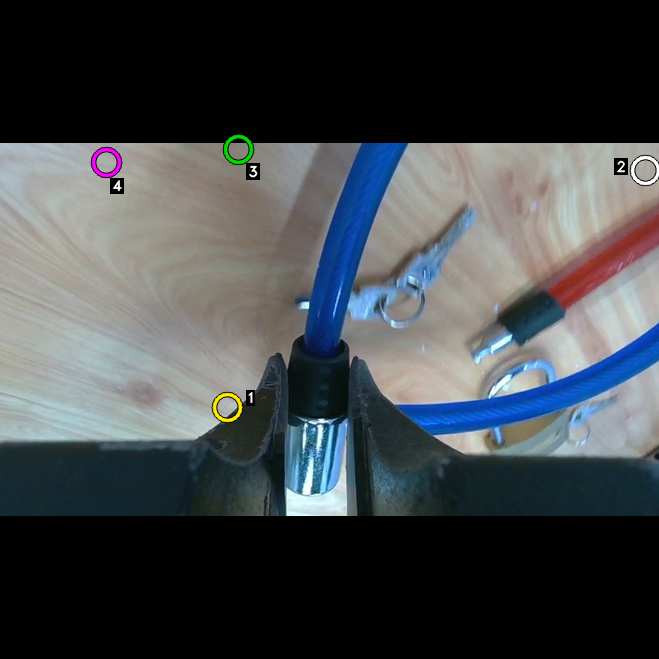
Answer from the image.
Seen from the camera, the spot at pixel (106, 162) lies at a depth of 105 mm.
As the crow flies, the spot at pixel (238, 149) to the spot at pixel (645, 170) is 171 mm.
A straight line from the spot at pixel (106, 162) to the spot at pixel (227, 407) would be 108 mm long.
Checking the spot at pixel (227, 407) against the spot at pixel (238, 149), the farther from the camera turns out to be the spot at pixel (227, 407).
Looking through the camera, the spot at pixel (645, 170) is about 169 mm away.
